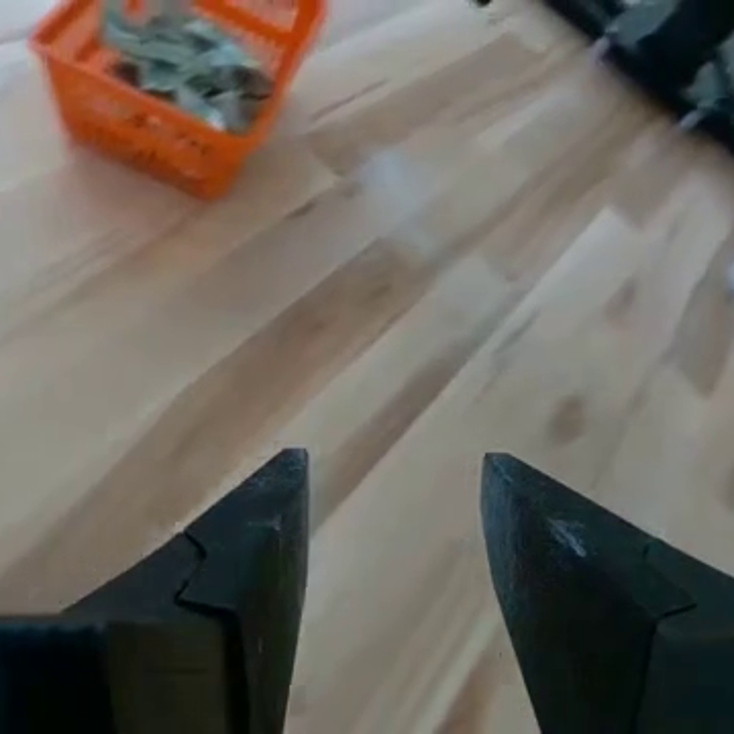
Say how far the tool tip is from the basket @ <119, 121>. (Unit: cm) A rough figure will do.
28 cm
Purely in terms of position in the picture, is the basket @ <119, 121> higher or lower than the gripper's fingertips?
higher
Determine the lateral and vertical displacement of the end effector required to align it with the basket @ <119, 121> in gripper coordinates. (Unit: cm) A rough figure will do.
12 cm to the left; 6 cm up
